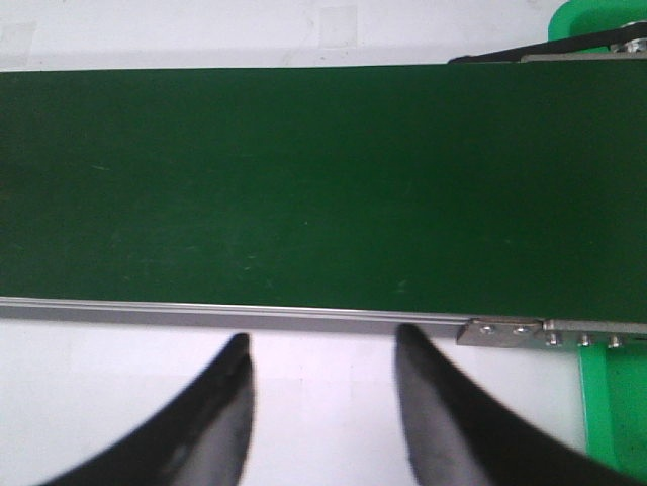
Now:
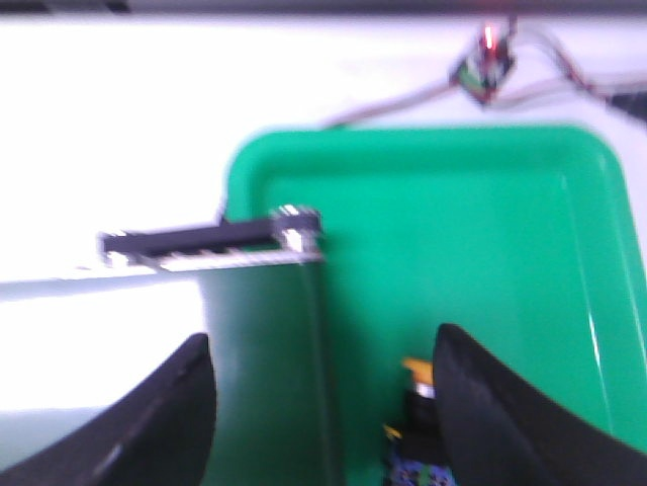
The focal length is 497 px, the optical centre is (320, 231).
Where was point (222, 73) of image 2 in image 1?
out of view
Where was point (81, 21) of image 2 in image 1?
out of view
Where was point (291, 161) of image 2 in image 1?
[603, 20]
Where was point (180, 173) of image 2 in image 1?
[492, 41]
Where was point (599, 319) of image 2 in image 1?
out of view
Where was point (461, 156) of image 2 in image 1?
out of view
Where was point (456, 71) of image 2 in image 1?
out of view
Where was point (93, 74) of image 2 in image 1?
out of view
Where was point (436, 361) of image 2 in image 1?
on the gripper
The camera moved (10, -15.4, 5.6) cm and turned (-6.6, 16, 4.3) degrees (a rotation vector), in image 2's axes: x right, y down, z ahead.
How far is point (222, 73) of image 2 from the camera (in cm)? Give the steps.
In image 1: out of view, so can't triangulate
Depth ~ 34.3 cm
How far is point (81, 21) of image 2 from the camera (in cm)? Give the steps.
In image 1: out of view, so can't triangulate
Depth ~ 33.6 cm
